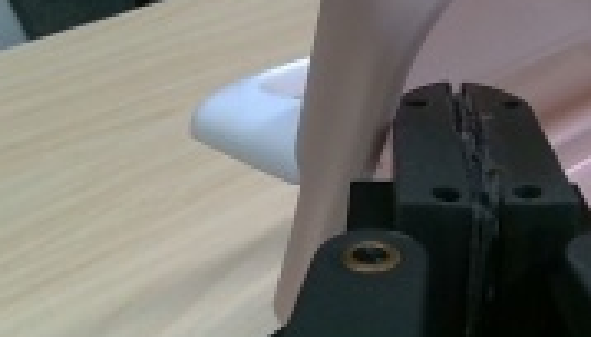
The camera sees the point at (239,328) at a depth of 36 cm.
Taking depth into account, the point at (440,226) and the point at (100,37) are 47 cm apart.
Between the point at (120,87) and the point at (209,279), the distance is 16 cm.
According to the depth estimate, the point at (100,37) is 51 cm from the camera.
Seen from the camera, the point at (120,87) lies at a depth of 48 cm.
